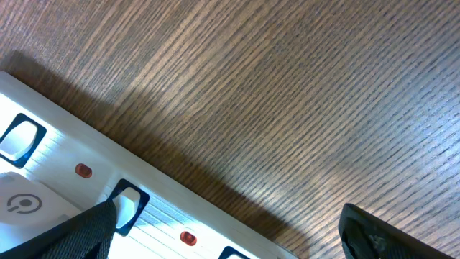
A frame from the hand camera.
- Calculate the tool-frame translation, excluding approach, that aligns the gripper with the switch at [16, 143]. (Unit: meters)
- left by 0.093 meters, up by 0.023 meters
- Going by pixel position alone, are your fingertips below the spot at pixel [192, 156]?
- yes
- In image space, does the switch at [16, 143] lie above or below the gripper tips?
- above
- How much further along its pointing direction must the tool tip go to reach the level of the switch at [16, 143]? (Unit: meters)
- 0.018 meters
